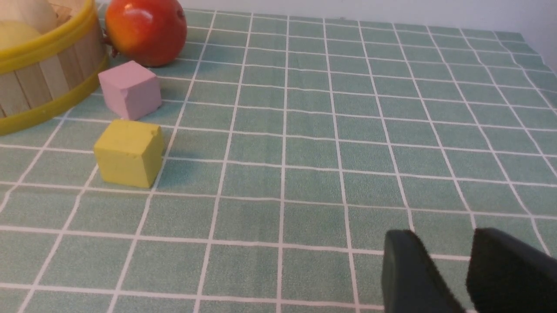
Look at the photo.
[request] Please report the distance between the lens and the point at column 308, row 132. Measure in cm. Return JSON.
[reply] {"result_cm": 36.0}
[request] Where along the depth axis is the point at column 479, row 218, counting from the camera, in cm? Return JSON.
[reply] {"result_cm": 29.9}
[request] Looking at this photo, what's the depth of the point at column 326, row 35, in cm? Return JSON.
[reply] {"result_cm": 50.4}
